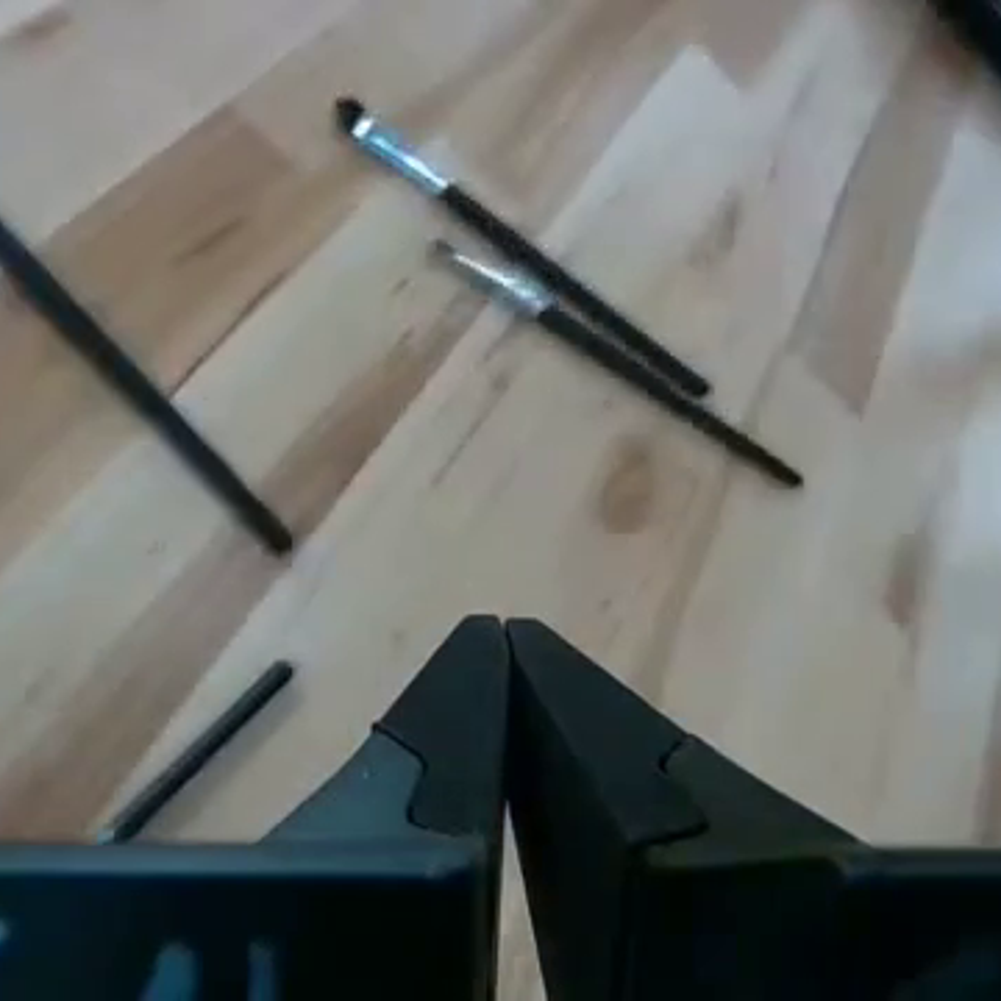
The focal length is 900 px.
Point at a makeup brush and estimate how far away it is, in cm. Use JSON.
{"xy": [379, 140], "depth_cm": 25.7}
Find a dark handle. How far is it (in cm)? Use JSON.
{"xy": [510, 240], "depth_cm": 26.8}
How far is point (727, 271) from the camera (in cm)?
31.4
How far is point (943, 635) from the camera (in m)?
0.302
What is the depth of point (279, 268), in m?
0.228
